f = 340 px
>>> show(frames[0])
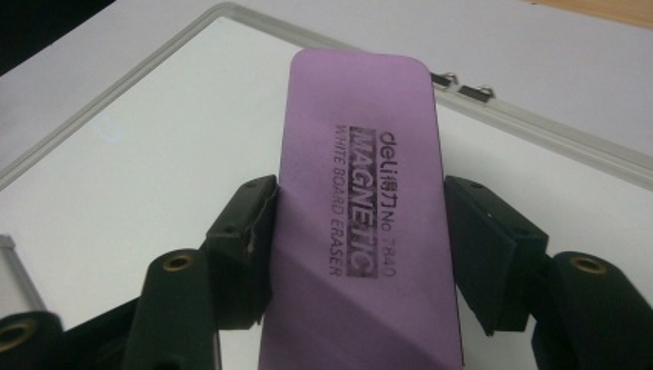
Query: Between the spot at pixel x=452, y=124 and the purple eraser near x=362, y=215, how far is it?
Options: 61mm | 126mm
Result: 126mm
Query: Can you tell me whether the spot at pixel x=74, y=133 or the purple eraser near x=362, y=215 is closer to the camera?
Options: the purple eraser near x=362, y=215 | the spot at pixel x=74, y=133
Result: the purple eraser near x=362, y=215
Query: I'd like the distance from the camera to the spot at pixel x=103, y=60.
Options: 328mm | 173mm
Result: 328mm
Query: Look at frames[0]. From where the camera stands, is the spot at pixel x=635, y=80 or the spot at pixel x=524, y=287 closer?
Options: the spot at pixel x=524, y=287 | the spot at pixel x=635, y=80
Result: the spot at pixel x=524, y=287
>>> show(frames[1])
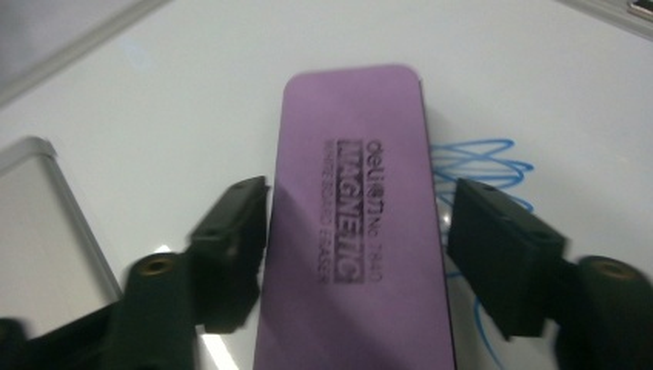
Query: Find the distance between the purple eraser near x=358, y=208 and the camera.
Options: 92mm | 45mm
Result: 92mm
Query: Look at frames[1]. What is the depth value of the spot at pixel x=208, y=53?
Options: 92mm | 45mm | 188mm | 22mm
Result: 188mm
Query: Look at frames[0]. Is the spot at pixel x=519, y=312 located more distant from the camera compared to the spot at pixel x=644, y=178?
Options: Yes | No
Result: No
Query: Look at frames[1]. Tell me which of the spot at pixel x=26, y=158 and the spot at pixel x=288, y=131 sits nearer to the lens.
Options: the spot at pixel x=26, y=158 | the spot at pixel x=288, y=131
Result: the spot at pixel x=288, y=131
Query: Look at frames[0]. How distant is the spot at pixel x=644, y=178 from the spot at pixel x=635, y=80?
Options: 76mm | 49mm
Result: 76mm
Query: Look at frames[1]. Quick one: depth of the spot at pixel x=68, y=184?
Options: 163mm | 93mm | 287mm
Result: 163mm
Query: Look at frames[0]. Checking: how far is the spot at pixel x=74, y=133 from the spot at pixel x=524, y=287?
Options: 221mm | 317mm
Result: 317mm
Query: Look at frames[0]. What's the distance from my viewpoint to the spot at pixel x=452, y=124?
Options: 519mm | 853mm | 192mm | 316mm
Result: 192mm
